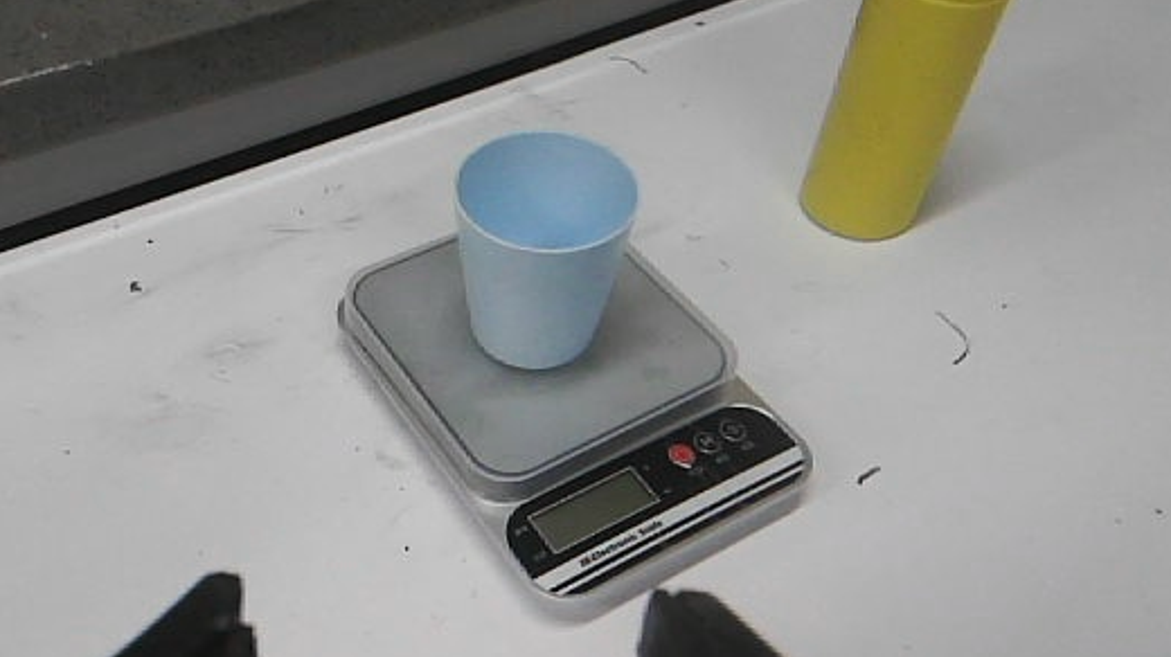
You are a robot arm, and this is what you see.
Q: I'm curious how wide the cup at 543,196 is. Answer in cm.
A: Somewhere near 6.6 cm.
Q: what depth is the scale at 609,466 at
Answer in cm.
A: Roughly 47.8 cm.
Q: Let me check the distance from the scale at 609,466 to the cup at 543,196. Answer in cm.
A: I get 12.2 cm.
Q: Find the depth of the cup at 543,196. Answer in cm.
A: The cup at 543,196 sits about 48.4 cm away.
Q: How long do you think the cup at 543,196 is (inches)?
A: That's around 4.0 in.
